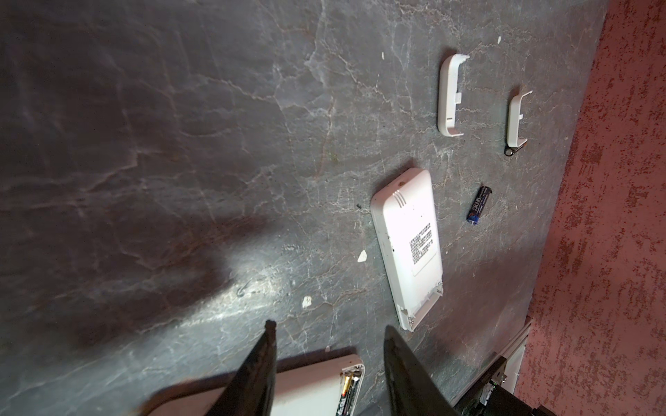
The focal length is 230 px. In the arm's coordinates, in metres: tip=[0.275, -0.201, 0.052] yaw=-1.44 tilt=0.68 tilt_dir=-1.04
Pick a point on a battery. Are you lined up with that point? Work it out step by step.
Battery: at (484, 191)
Spot straight below the gripper: (279, 290)
Offset right in the image ≈ 0.242 m
Offset up in the image ≈ 0.031 m
Image right, in the arm's axes = (cos(yaw), sin(yaw)) = (cos(-1.44), sin(-1.44)) = (0.130, -0.991)
Image up, in the arm's axes = (-sin(yaw), cos(yaw)) = (0.991, 0.130)
Move = offset right × image right + offset up × image up = 0.242 × (0.130, -0.991) + 0.031 × (0.991, 0.130) = (0.062, -0.236) m
Target = tip + move = (0.275, -0.201) + (0.062, -0.236) = (0.337, -0.437) m
Distance to move = √(0.062² + (-0.236)²) = 0.244 m
Lined up (within 0.02 m)? 0.244 ≥ 0.02, so no
